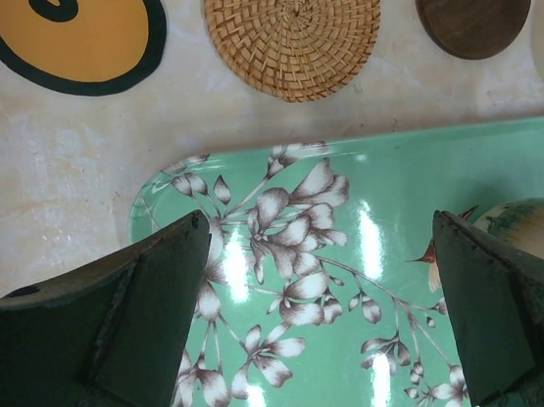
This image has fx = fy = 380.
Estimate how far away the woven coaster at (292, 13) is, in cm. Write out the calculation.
Actual size ~ 10.6 cm
Edge pixels: (207, 19), (378, 19)
Size in pixels = 378 - 207 = 171 px
Distance from the camera = focal length * actual size / size in pixels = 380 * 10.6 / 171 = 23.6 cm
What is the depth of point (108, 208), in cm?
22.3
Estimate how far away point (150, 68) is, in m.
0.22
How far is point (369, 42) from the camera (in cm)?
24.4
